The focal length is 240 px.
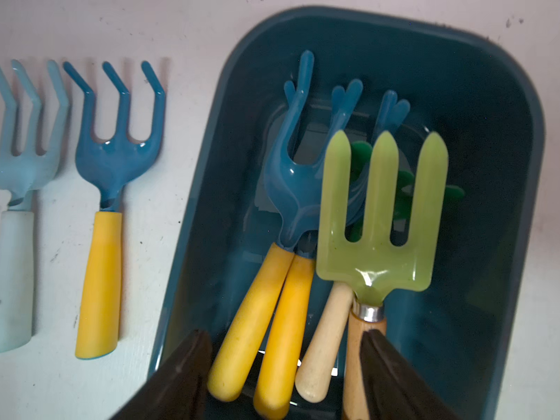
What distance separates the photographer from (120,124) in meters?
0.200

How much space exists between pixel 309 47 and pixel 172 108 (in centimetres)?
12.0

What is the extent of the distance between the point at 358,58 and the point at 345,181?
70mm

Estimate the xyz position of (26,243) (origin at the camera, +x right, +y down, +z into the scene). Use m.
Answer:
(-0.212, 0.026, 0.207)

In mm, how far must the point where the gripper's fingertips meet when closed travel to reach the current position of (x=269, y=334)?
85

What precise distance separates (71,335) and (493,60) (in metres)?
0.331

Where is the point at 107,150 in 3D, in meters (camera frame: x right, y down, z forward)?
(-0.139, -0.045, 0.197)

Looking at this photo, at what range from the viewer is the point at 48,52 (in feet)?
0.701

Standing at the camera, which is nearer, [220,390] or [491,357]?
[491,357]

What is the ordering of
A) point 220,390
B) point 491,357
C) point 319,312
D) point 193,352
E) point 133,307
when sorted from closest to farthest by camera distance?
1. point 193,352
2. point 491,357
3. point 220,390
4. point 319,312
5. point 133,307

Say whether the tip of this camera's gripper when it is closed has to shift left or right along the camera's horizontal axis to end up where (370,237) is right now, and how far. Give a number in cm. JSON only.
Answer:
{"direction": "right", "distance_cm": 4.8}

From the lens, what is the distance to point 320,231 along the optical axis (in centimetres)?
14.4

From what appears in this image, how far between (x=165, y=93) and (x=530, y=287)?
1.023 feet

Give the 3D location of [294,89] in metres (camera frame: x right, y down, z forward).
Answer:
(0.011, -0.079, 0.165)

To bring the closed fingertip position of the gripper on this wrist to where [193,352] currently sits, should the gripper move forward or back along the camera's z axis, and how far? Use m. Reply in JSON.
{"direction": "back", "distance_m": 0.020}

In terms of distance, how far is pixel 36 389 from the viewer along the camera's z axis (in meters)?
0.200

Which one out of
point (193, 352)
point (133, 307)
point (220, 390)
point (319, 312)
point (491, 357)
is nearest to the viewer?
point (193, 352)

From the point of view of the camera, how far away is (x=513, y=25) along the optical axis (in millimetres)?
173

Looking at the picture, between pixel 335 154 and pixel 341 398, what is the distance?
15.5 cm

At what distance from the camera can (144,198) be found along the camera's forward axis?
0.197 meters

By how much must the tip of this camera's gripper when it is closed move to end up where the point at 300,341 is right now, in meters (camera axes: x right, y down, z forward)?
(0.009, 0.030, 0.059)

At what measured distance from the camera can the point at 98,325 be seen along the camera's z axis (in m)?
0.183

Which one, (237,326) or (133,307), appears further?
(133,307)

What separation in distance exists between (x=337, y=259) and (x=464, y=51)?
12.1 cm

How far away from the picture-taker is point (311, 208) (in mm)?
158

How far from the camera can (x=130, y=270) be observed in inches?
7.72

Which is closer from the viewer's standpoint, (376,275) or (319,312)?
(376,275)
